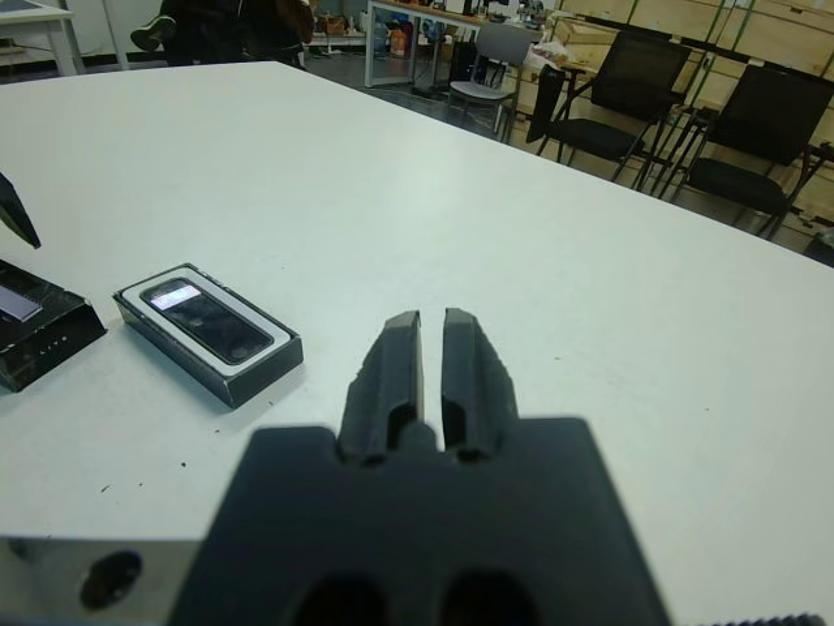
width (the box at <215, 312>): 5.2 cm
